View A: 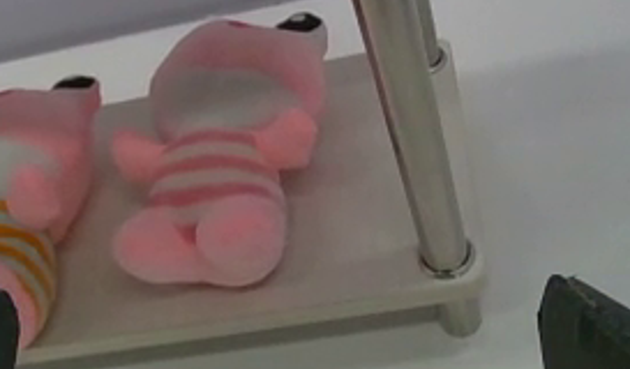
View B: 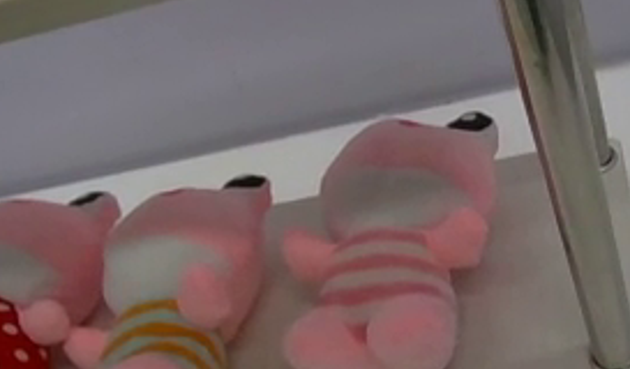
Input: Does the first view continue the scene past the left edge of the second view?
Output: no
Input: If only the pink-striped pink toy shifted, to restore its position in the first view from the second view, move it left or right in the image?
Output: left
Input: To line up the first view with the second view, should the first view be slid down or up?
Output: down
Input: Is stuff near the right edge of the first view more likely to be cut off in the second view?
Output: yes
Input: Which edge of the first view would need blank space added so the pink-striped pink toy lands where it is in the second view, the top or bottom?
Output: top
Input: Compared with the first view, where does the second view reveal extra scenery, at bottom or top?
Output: top
